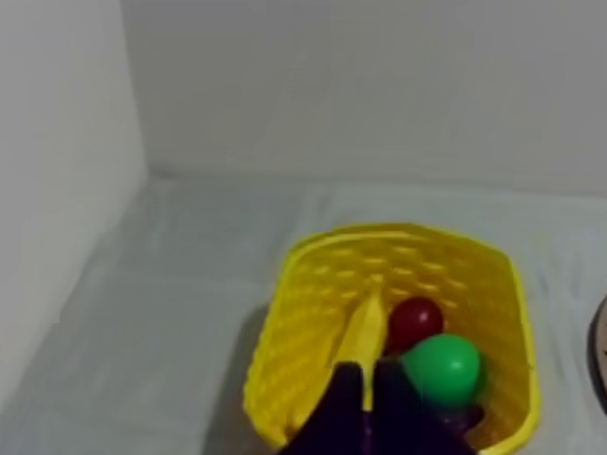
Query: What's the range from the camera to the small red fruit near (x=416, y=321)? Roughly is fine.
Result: Approx. 446 mm
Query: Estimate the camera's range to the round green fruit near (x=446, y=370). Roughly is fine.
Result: Approx. 379 mm
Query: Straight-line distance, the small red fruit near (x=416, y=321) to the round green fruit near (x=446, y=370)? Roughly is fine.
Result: Approx. 73 mm
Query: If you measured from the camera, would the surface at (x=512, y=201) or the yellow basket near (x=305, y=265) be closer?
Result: The yellow basket near (x=305, y=265)
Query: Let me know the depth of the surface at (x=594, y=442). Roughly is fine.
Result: Approx. 366 mm
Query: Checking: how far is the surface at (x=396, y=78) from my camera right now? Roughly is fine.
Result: Approx. 630 mm
